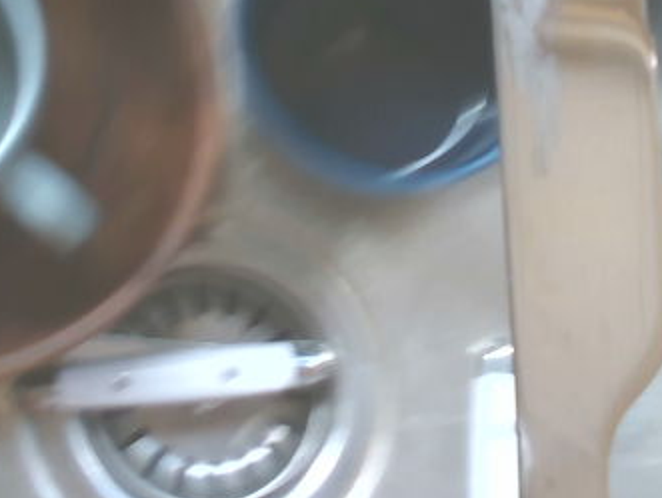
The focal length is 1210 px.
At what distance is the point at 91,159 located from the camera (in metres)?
0.39

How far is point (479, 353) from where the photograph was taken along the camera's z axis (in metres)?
0.42

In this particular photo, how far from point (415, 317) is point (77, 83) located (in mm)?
139

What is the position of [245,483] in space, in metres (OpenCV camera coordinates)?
(-0.029, 0.079, 0.414)

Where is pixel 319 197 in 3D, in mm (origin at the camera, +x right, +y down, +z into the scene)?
(-4, -18, 420)

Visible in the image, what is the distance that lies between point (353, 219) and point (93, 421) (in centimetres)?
11.1

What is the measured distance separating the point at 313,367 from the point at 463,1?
0.439 ft

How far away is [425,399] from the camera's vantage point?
1.375 feet

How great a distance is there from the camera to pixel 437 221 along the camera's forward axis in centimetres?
42.4

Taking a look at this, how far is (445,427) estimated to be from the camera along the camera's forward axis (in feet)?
1.38

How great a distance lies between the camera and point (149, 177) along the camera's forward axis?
1.259ft

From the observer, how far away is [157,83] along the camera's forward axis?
0.39 m

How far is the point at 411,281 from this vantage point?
42.1 cm

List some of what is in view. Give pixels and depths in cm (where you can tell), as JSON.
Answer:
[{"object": "drain", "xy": [193, 435], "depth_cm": 41.4}, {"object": "dark blue mug", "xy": [359, 35], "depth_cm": 41.8}, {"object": "knife", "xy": [575, 145]}]

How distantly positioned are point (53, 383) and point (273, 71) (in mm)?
127
